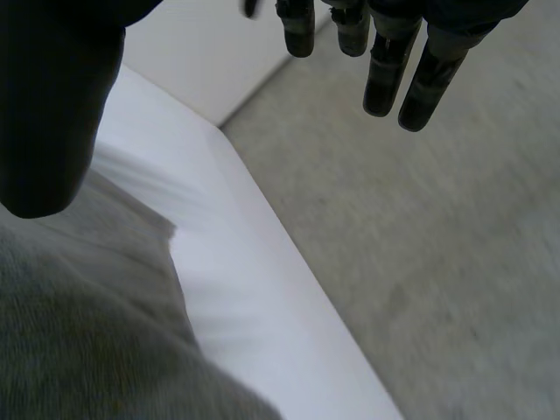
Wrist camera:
Which one is deeper in the image, the spot at pixel (254, 227) or the spot at pixel (253, 115)?
spot at pixel (253, 115)
I need the actual distance from the spot at pixel (238, 243) to the spot at pixel (206, 28), not the on-screen one. Give it in centimetres. Number only.
47.3
Tell me the distance from the viewpoint to the spot at pixel (134, 34). Give it in centimetres. Number only.
63.9
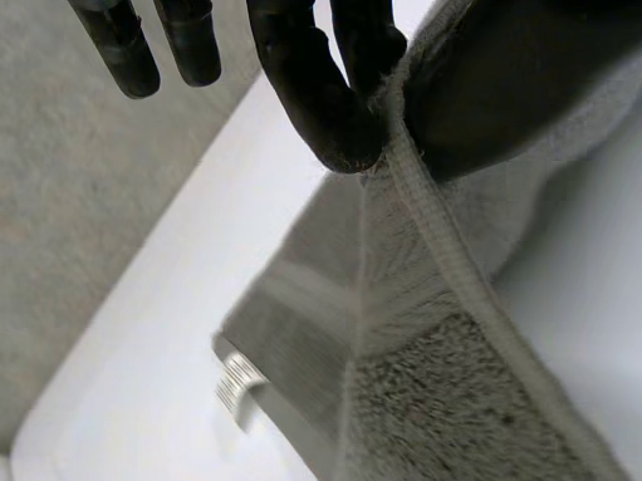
Which one is deeper in the image, the white label at (235, 383) or the spot at pixel (103, 178)?
spot at pixel (103, 178)
I need the actual distance from the spot at pixel (92, 102) to the white label at (235, 383), not the on-screen one. Give it in centimetres. Number only.
47.3
Tell me the distance from the viewpoint to the spot at pixel (92, 102). Give it in centimetres. Number only.
67.1
